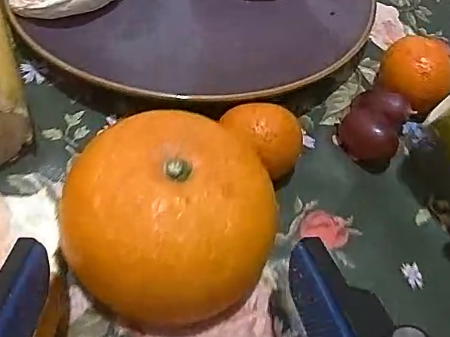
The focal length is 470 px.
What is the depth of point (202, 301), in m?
0.120
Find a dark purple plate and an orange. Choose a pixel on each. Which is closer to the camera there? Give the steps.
Dark purple plate: pixel (185, 35), depth ≈ 22.2 cm
Orange: pixel (168, 205), depth ≈ 11.9 cm
Comparison: 11.9 < 22.2
Closer to the camera: orange
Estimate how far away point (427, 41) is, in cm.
18.9
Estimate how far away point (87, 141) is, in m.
0.183
